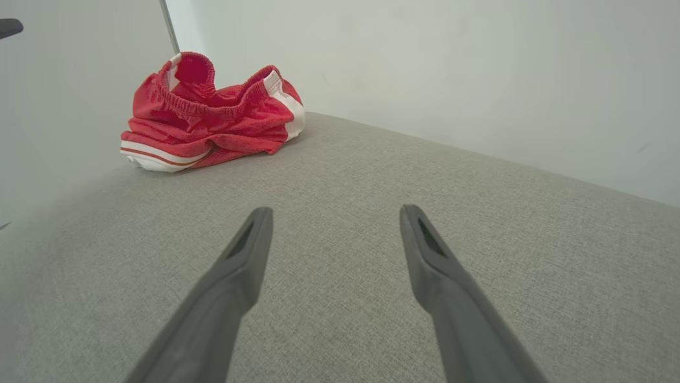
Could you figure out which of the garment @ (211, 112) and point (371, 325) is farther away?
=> The garment @ (211, 112).
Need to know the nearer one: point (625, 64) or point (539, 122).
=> Point (625, 64).
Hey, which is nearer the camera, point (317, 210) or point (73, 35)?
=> Point (317, 210).
